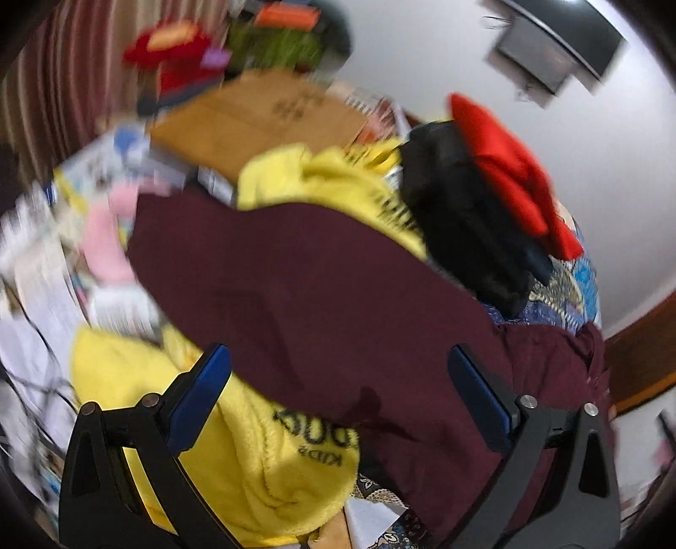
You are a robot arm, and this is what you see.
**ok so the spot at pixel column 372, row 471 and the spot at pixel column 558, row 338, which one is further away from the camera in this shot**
The spot at pixel column 558, row 338 is the farther one.

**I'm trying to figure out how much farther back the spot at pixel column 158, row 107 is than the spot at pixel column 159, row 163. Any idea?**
It's 149 mm deeper.

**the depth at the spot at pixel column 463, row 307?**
It's 259 mm away.

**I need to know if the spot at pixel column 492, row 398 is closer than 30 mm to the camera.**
No

